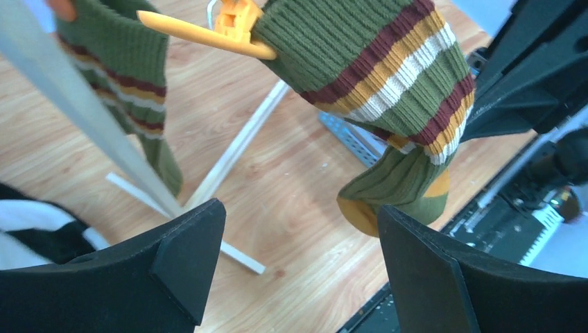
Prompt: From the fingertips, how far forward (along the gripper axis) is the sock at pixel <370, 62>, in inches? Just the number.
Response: 0.9

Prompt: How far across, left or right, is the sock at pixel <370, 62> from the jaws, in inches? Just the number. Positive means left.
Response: -1.1

